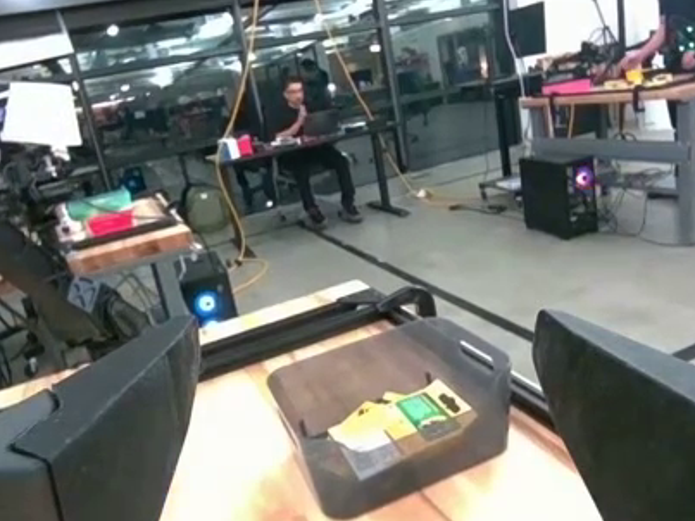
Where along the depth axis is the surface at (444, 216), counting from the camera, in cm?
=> Approximately 422.8 cm.
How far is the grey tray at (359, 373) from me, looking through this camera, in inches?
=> Approximately 22.8 in.
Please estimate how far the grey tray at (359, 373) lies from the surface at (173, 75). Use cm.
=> Approximately 423.9 cm.
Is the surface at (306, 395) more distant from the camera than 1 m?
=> No.
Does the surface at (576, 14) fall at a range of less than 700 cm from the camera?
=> Yes.
